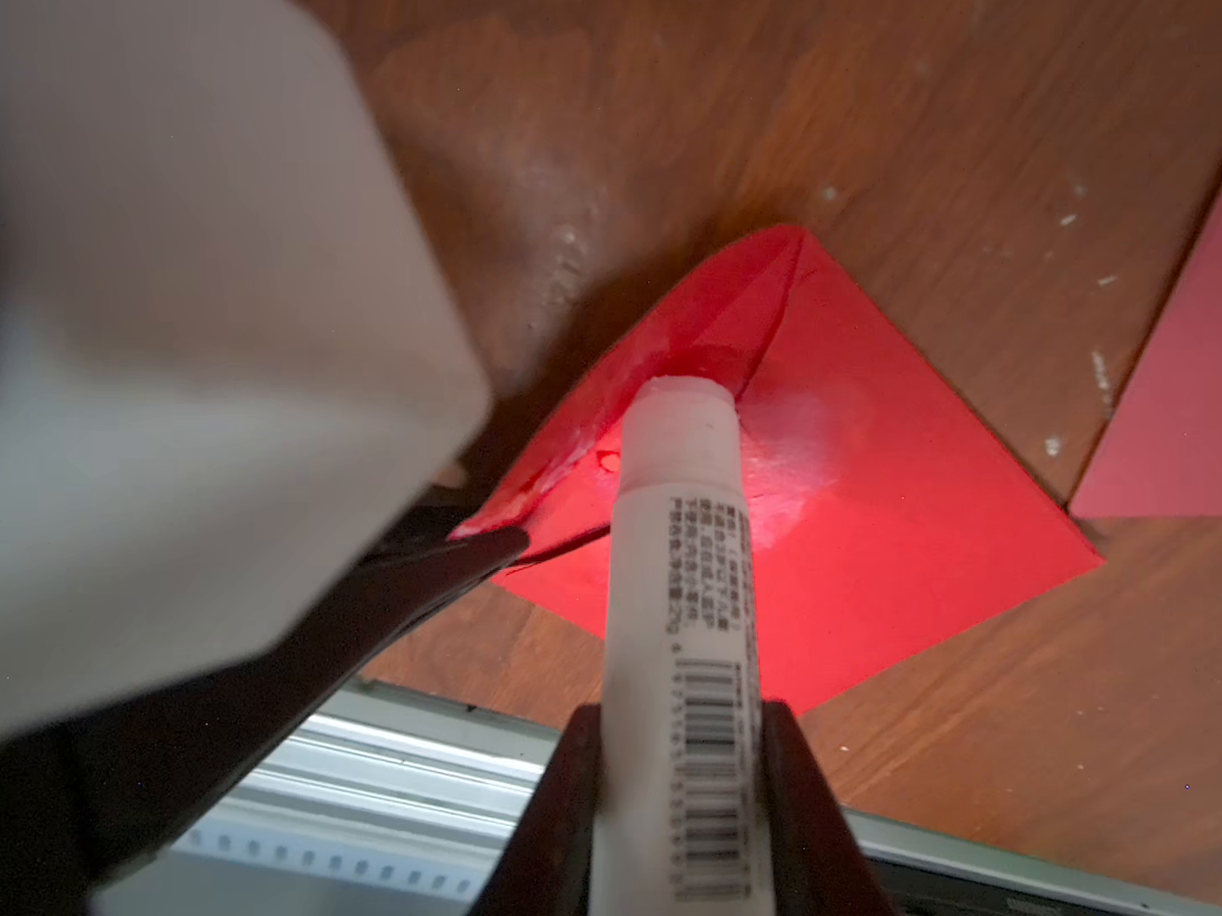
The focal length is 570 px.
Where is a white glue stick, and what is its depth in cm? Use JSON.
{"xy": [678, 835], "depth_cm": 6.7}
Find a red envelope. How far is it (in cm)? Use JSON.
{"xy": [910, 535], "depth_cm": 13.8}
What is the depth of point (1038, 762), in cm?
19.9
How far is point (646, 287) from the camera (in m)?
0.104
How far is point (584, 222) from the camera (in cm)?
9.8
